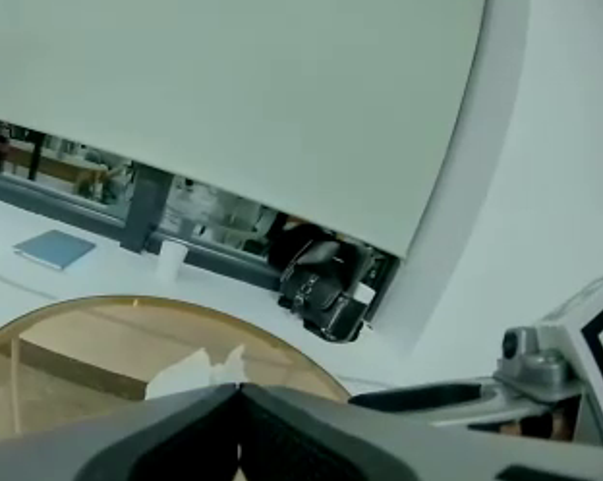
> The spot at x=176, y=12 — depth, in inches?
roughly 25.8in
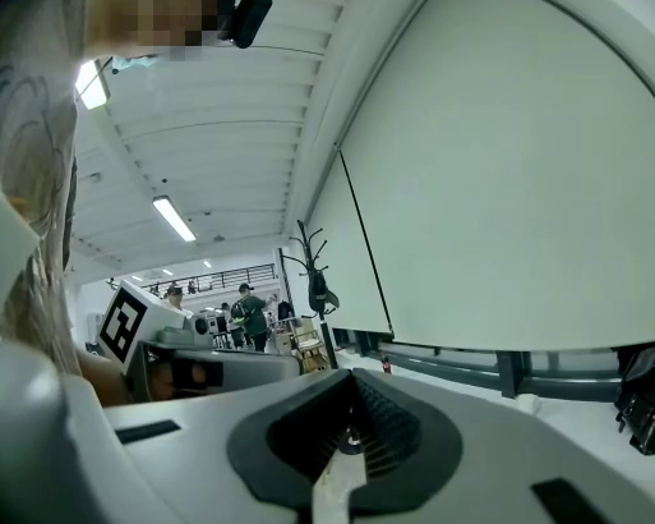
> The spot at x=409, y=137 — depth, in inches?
roughly 37.7in
